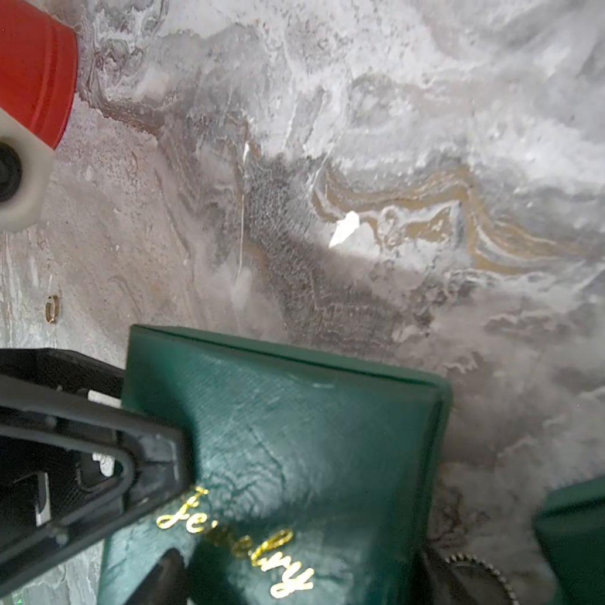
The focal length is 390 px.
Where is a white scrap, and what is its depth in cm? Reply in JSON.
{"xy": [344, 232], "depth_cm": 12.8}
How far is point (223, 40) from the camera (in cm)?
17.3
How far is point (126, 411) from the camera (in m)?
0.10
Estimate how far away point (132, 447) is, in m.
0.10
